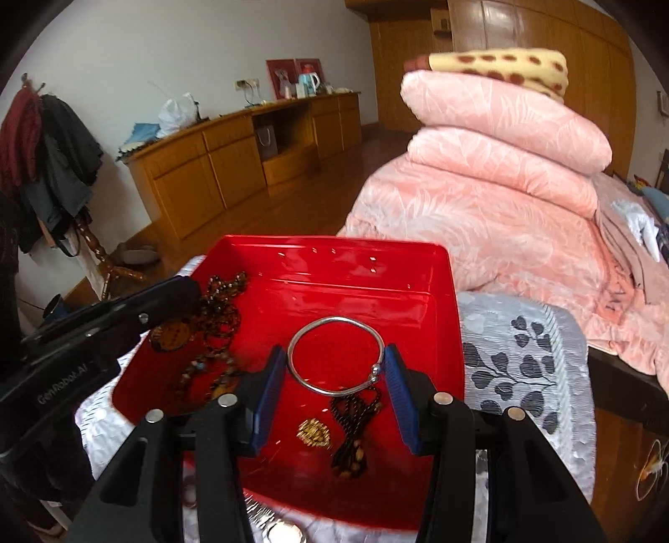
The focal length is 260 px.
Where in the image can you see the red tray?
(435, 301)

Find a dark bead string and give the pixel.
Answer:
(356, 422)

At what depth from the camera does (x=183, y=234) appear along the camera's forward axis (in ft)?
4.443

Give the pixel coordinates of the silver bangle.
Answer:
[335, 355]

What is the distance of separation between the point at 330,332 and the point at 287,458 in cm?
12.8

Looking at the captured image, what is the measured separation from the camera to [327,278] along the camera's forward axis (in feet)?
0.958

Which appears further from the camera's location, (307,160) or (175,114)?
(307,160)

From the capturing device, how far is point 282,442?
0.174 metres

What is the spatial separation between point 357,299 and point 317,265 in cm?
5.7

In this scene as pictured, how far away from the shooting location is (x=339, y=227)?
1344 millimetres

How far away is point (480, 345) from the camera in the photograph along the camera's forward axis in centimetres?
21.7

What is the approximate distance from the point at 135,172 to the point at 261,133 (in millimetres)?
922

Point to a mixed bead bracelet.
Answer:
(209, 372)

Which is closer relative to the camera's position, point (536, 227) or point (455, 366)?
point (455, 366)

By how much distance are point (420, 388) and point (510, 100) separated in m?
0.748

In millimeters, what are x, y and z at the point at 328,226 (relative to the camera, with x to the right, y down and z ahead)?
(-32, -313, 1360)

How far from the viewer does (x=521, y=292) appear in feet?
1.561

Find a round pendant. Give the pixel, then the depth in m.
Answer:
(169,336), 0.134 m

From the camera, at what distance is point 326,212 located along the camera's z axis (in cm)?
146.6

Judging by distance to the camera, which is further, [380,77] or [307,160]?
[380,77]

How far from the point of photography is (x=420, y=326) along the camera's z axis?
24.6cm

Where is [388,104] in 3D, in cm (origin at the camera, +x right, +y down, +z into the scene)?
(81.0, -272.4, 312.1)

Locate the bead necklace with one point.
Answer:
[222,301]
